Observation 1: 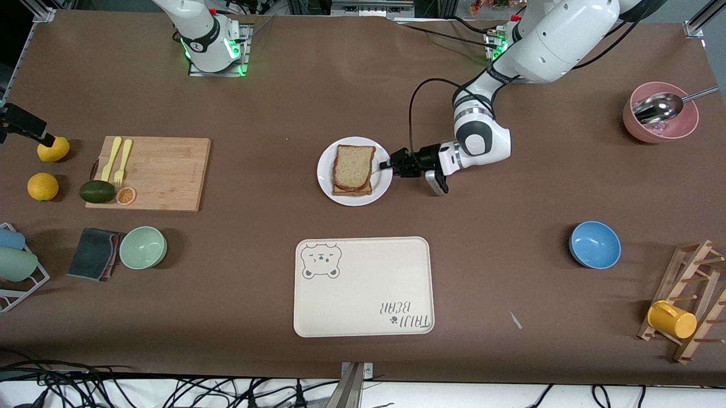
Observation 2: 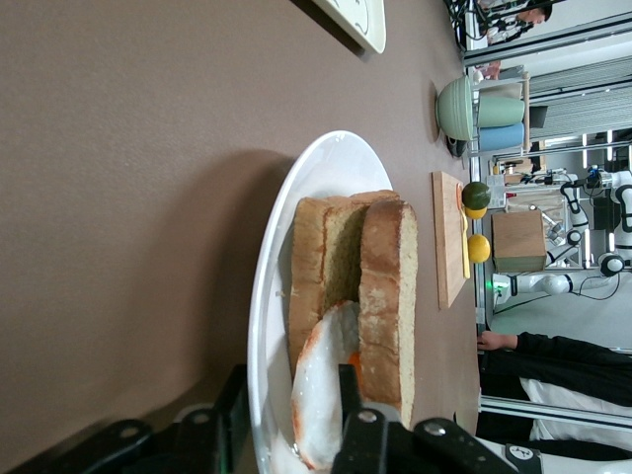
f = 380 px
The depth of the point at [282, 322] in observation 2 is 20 cm.
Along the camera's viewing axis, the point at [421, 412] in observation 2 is 52 cm out.
